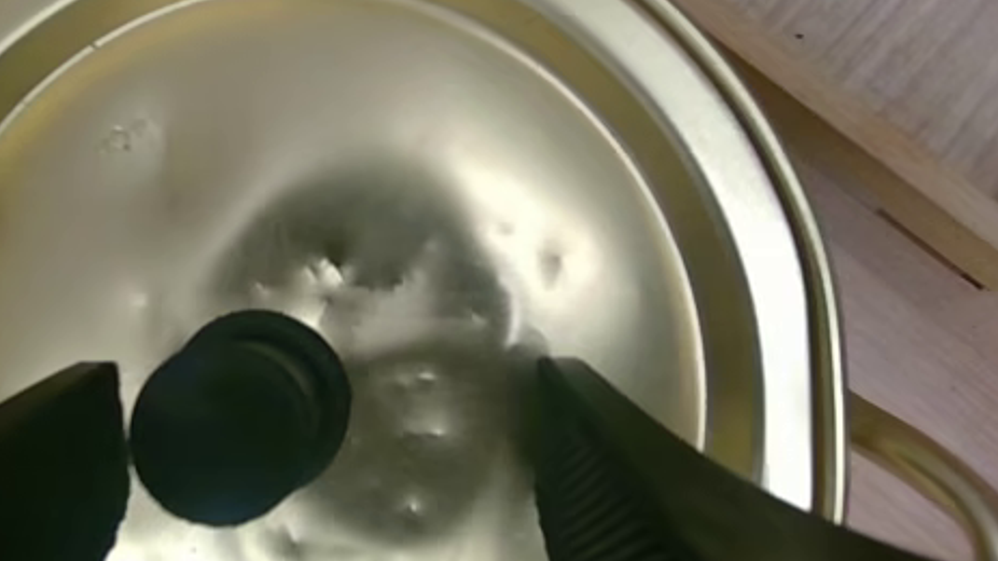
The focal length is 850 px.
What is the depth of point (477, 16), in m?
0.136
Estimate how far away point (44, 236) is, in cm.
14.2
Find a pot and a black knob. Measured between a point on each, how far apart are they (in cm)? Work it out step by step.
Pot: at (348, 96), depth: about 13.7 cm
Black knob: at (238, 423), depth: about 10.5 cm
Offset in the image plane: about 4.5 cm
Depth offset = 13.7 - 10.5 = 3.2 cm
Total distance = sqrt(offset in the image plane^2 + depth offset^2) = sqrt(4.5^2 + 3.2^2) = 5.5 cm
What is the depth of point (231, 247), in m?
0.135
